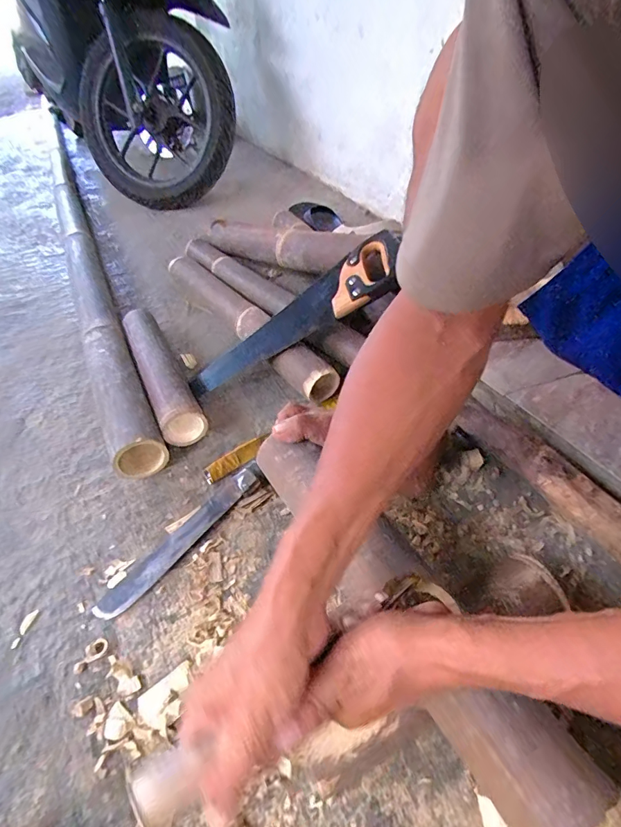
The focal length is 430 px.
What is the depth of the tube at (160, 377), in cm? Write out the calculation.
Endpoints: (130, 310), (193, 445)
Real size ≈ 25.9 cm
Size in the image = sqrt((193 - 130)^2 + (445 - 310)^2) = 149 px
Depth = focal length * real size / size in the image = 430 * 25.9 / 149 = 74.7 cm
